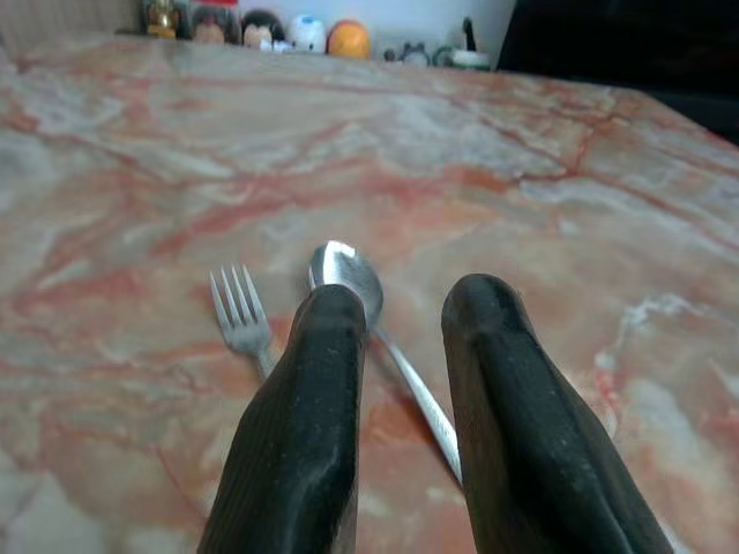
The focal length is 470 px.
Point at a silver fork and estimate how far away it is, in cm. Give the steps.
Location: (245, 328)
Edges: (222, 330), (264, 316)
Span in the image = sqrt((264 - 222)^2 + (330 - 316)^2) = 44 px
Actual span: about 2.3 cm
Depth = focal length * actual span / span in the image = 470 * 2.3 / 44 = 24.6 cm
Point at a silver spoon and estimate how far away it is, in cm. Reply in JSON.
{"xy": [337, 264], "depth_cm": 26.3}
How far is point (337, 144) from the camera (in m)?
0.437
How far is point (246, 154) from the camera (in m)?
0.399
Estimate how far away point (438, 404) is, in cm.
21.8
